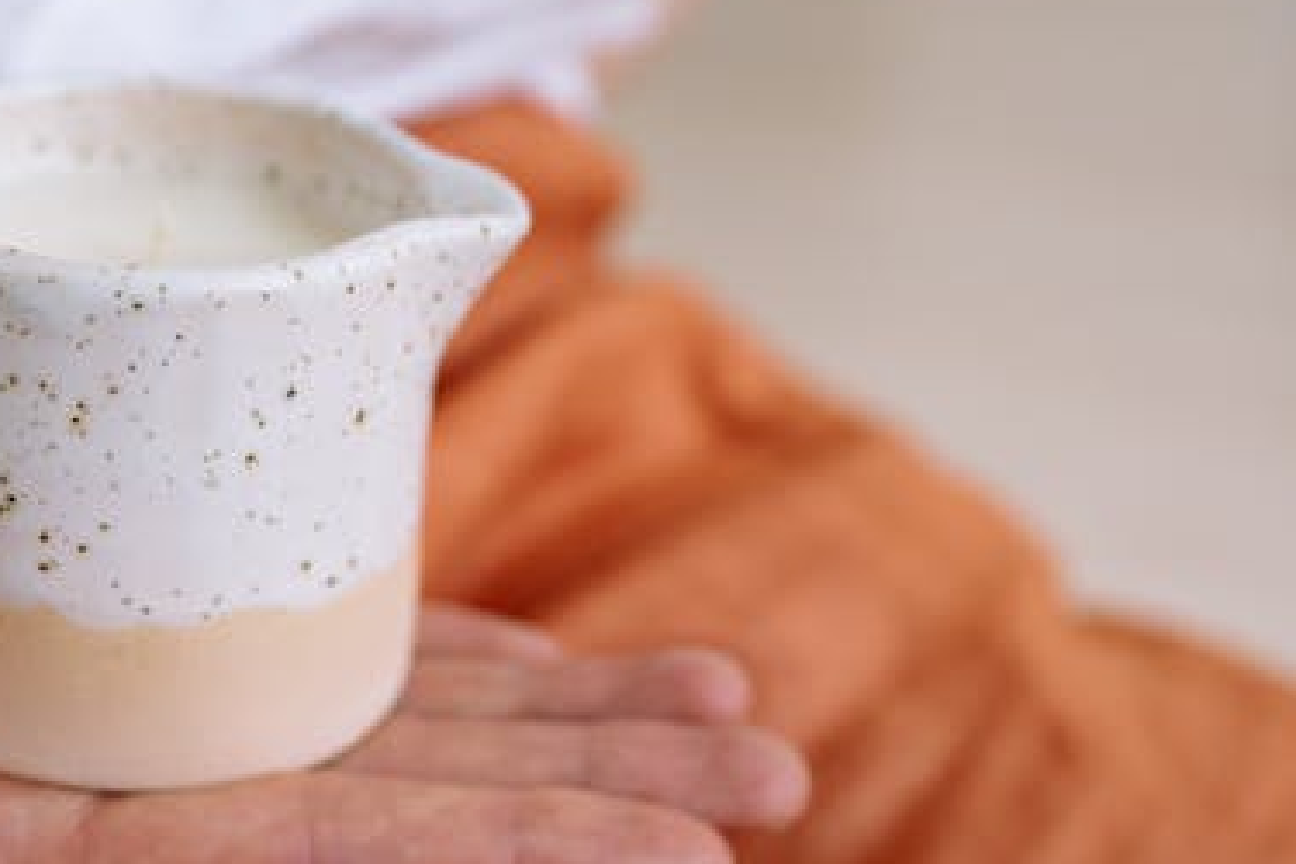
- How far into the scene is the speckled ceramic jug, counting from the camera, in centimetres?
- 50.9 cm
